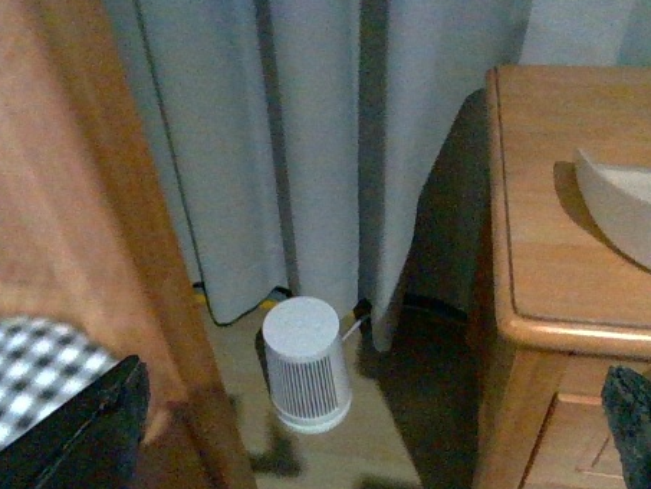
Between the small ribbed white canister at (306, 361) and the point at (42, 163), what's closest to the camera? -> point at (42, 163)
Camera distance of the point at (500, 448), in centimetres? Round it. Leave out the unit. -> 50
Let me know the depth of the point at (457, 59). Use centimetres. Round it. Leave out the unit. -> 68
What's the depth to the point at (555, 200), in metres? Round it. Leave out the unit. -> 0.48
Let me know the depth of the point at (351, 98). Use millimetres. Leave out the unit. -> 730
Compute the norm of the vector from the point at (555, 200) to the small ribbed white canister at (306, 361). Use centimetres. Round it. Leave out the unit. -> 43
